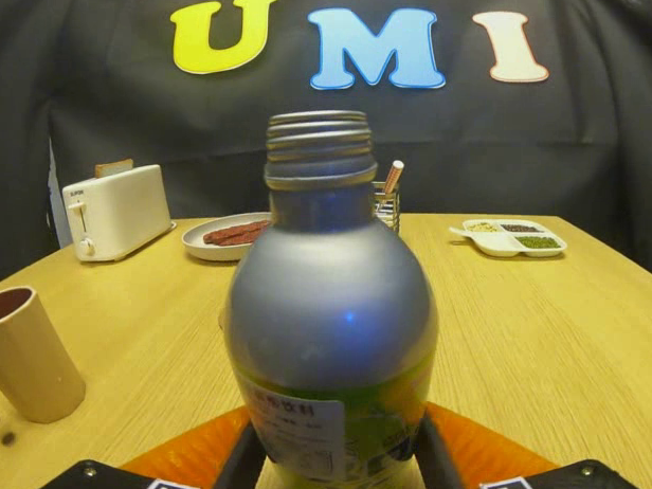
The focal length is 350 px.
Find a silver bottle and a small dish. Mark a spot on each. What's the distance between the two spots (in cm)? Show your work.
Silver bottle: at (331, 317), depth ~ 8.2 cm
Small dish: at (210, 253), depth ~ 49.8 cm
Offset in the image plane ~ 20.3 cm
Depth offset = 49.8 - 8.2 = 41.6 cm
Distance = sqrt(offset in the image plane**2 + depth offset**2) = sqrt(20.3**2 + 41.6**2) = 46.3 cm
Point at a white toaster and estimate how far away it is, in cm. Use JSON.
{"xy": [115, 202], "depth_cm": 53.5}
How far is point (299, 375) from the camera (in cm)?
8.3
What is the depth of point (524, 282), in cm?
39.2
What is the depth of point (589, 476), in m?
0.062
